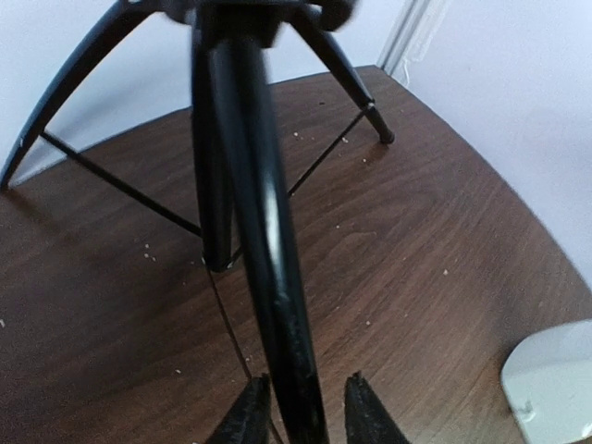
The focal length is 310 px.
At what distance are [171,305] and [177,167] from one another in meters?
0.133

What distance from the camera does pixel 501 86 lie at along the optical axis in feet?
1.315

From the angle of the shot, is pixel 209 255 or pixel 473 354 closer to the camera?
pixel 209 255

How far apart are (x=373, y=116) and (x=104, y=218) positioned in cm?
25.2

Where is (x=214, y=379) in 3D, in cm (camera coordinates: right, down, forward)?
(-6.2, 10.1, 18.9)

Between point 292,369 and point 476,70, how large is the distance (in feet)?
1.795

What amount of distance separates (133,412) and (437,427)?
230 mm

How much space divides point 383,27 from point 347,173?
1.048ft

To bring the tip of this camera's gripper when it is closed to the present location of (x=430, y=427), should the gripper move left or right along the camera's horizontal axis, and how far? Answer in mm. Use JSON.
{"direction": "right", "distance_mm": 101}

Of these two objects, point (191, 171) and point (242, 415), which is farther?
point (191, 171)

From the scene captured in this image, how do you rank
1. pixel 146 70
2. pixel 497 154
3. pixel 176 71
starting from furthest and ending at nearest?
pixel 497 154 > pixel 176 71 > pixel 146 70

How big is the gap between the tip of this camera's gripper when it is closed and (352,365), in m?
0.139

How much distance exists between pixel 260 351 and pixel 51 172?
0.861ft

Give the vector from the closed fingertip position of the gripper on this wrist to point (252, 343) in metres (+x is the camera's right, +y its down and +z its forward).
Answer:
(-0.038, 0.028, 0.117)

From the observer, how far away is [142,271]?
215 mm

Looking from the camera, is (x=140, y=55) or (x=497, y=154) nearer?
(x=140, y=55)

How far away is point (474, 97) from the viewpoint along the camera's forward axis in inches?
17.68

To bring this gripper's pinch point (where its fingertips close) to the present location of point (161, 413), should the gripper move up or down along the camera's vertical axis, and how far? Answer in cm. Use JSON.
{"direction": "down", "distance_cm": 6.8}

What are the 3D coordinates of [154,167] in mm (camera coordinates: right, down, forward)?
(-141, -60, 266)

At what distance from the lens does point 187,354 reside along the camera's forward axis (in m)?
0.194

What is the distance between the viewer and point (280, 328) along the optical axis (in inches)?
2.67

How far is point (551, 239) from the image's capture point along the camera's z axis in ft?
1.250

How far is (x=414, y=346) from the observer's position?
0.784 ft

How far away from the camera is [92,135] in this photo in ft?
0.845

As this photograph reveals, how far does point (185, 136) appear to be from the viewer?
0.296 m

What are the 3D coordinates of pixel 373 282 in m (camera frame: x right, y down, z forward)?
(0.059, 0.044, 0.262)

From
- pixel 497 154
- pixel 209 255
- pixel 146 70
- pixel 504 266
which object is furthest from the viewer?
pixel 497 154
